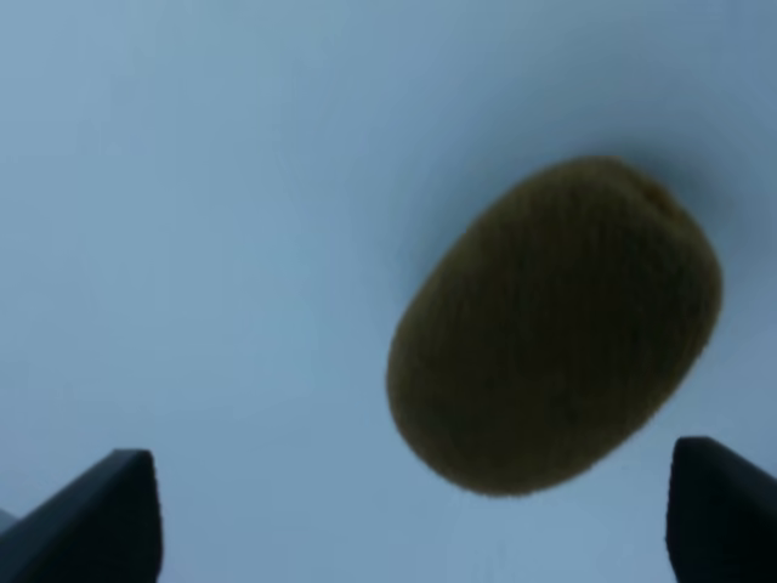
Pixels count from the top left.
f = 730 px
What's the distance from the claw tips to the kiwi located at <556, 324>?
I estimate 4.3 centimetres.

